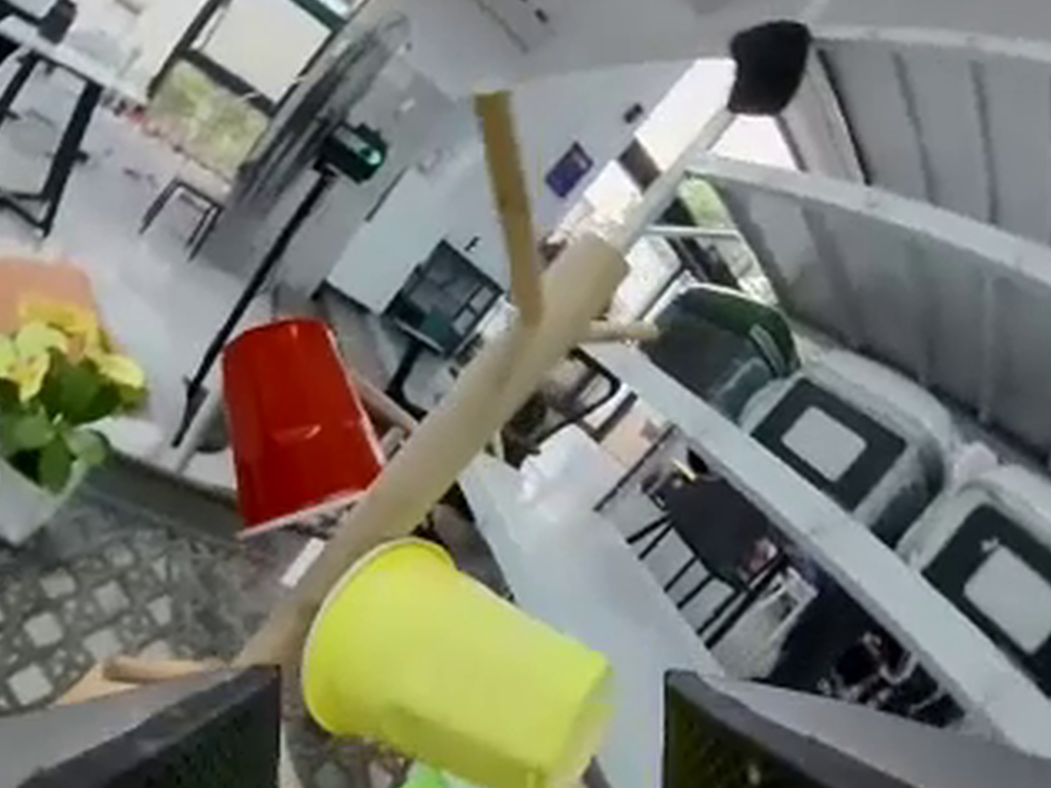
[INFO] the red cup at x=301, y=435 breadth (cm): 4.9
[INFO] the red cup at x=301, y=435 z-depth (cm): 17.9
